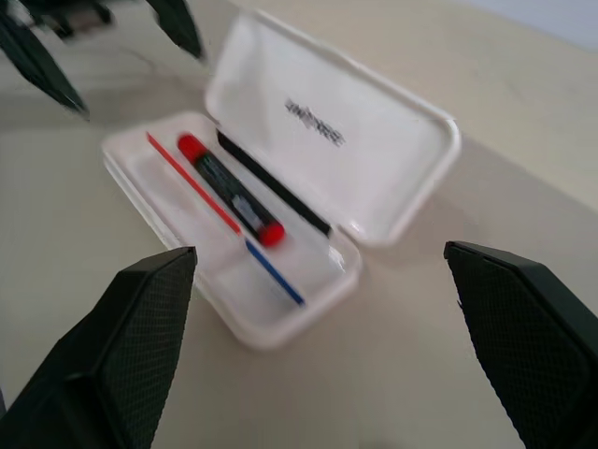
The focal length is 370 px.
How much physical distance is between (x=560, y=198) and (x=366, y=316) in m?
0.210

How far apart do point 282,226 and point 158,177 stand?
0.104 m

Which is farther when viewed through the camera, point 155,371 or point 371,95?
point 371,95

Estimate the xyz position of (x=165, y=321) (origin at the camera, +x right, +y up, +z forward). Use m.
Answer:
(-0.028, -0.021, 0.079)

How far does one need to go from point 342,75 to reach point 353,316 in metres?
0.152

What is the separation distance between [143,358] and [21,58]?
203 millimetres

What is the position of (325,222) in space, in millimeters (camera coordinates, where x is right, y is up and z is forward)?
(21, 1, 249)

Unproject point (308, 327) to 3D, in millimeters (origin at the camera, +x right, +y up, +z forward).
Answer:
(8, -59, 207)

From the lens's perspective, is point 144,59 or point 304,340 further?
point 144,59

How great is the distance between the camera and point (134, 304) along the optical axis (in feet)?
0.218

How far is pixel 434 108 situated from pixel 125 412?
20.8cm

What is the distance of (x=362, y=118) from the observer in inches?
9.22

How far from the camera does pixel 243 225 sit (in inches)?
9.59

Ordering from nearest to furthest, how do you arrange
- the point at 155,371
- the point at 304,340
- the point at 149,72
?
the point at 155,371 < the point at 304,340 < the point at 149,72

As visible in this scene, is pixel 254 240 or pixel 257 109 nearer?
pixel 254 240

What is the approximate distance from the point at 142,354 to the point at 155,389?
10 mm

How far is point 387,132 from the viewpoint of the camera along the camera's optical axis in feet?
0.741

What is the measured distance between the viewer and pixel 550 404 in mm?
62

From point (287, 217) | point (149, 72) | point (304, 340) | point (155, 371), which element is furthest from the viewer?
point (149, 72)

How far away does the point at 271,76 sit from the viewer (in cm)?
27.1

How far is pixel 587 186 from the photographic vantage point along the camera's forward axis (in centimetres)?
31.3

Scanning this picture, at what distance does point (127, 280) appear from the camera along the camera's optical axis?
0.239 feet

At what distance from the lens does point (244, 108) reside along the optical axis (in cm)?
28.8
